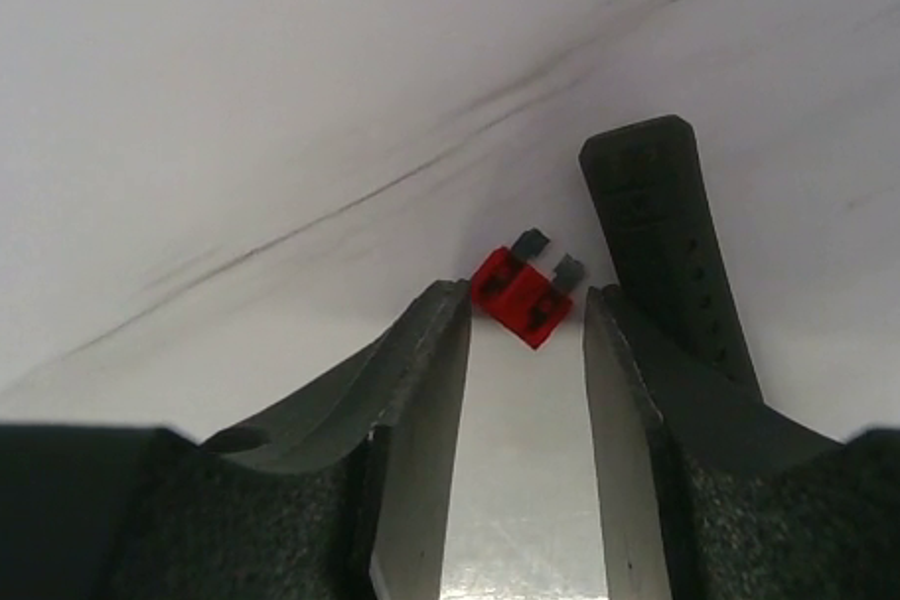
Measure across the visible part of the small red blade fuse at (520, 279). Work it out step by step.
Real size: about 1.8 cm
Edge pixels: (490, 255), (566, 316)
Size in pixels = sqrt((566 - 490)^2 + (316 - 255)^2) = 97 px
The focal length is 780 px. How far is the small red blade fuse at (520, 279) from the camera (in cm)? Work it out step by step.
Depth = focal length * real size / size in pixels = 780 * 1.8 / 97 = 14.5 cm
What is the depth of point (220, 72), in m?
0.15
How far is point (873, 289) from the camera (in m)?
0.15
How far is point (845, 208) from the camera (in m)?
0.15
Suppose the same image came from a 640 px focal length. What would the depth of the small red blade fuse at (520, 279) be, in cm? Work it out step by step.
Depth = focal length * real size / size in pixels = 640 * 1.8 / 97 = 11.9 cm
